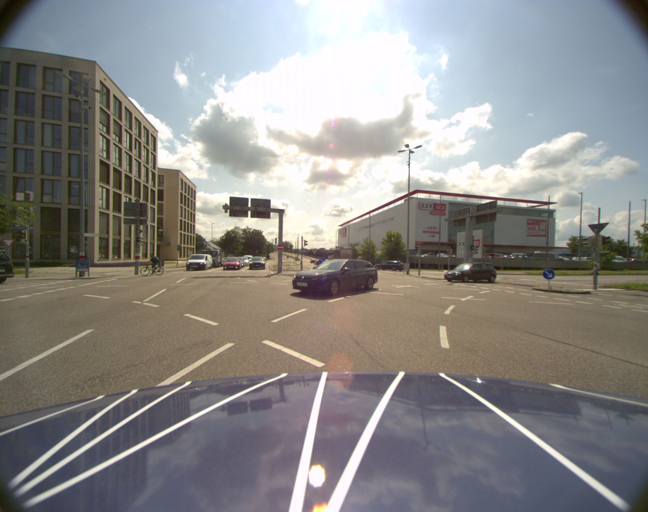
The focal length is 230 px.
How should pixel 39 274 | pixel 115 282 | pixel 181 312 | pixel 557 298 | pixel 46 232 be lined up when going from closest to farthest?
pixel 181 312
pixel 557 298
pixel 115 282
pixel 39 274
pixel 46 232

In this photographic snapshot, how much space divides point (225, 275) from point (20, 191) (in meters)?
33.0

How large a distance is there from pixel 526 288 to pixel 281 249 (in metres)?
18.1

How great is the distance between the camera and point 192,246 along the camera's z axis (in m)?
68.3

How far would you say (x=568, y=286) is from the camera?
15.0 metres

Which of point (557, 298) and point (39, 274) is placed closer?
point (557, 298)

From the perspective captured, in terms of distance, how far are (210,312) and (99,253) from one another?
36.1 meters

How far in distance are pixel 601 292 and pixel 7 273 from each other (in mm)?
31813

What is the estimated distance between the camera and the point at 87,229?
29806mm

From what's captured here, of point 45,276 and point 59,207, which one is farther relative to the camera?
point 59,207

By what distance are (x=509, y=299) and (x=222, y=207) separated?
20.3 metres

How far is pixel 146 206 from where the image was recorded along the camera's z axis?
19.2 metres

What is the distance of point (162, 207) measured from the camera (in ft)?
187

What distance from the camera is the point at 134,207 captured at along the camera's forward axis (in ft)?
62.2

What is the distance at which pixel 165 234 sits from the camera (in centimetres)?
5701

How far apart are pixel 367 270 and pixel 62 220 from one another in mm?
40120

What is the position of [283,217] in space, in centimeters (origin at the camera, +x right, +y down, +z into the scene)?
(-383, -372, 2086)

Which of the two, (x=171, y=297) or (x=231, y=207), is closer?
(x=171, y=297)

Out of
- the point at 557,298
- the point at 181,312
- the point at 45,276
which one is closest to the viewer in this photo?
the point at 181,312

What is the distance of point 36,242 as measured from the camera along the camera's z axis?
1119 inches

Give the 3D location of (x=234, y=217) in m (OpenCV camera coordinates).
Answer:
(-8.16, -3.68, 20.49)

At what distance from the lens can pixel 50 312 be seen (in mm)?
6561

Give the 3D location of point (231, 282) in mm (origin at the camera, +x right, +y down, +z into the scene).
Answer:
(-5763, 1492, 13958)
